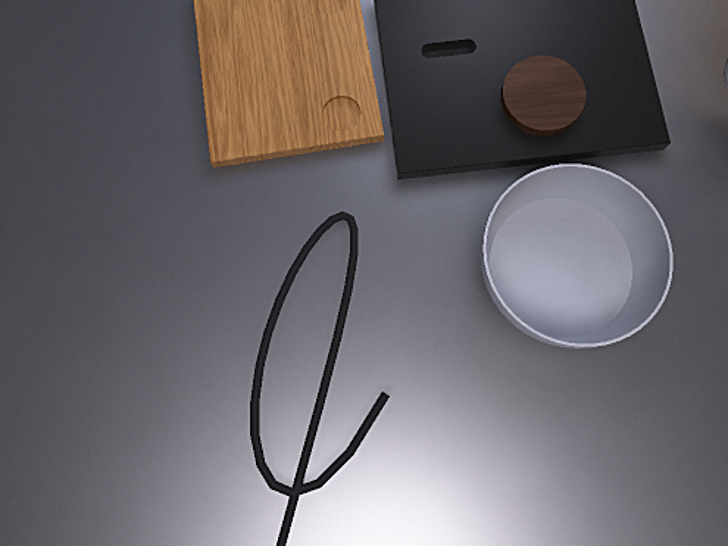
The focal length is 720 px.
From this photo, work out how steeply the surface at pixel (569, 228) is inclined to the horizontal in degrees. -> 0
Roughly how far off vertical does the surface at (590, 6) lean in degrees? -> 90
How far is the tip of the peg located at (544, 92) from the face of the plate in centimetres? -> 0.9
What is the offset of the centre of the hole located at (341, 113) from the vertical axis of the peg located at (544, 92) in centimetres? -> 12.5
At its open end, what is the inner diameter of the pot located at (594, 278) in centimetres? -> 9.8
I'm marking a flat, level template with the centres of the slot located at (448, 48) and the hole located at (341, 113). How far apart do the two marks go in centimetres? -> 8.1
